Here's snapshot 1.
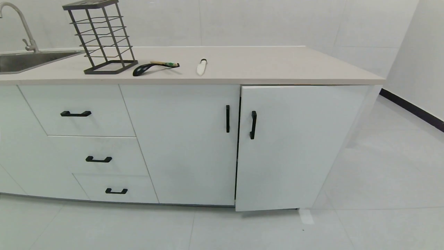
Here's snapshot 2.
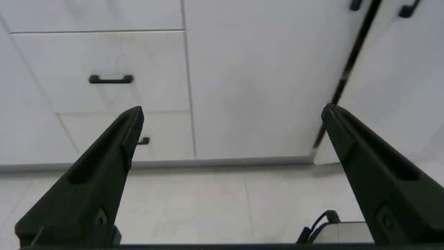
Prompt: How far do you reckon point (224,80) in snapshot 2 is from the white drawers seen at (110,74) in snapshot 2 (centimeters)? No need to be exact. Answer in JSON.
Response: {"answer_cm": 28}

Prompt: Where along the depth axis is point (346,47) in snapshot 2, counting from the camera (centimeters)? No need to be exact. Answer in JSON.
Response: {"answer_cm": 57}

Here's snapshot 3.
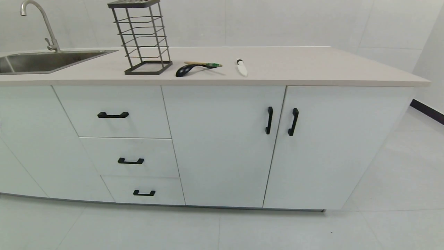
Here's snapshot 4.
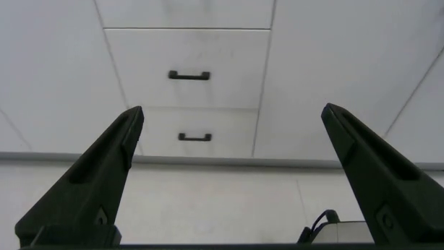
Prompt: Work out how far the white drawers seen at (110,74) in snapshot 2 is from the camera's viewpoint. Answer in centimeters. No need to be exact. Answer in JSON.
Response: {"answer_cm": 57}

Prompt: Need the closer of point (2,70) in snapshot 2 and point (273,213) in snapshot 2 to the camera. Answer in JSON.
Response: {"answer": "point (2,70) in snapshot 2"}

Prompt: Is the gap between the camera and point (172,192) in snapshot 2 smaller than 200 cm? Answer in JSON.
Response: {"answer": true}

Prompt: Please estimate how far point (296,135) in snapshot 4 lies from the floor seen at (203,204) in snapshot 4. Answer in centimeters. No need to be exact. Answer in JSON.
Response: {"answer_cm": 37}

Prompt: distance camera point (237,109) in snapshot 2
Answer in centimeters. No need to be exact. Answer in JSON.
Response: {"answer_cm": 66}

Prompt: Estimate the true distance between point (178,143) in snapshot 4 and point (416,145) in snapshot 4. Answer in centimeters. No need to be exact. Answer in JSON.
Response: {"answer_cm": 73}

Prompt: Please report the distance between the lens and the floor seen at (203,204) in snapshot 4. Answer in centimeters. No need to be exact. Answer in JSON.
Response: {"answer_cm": 78}

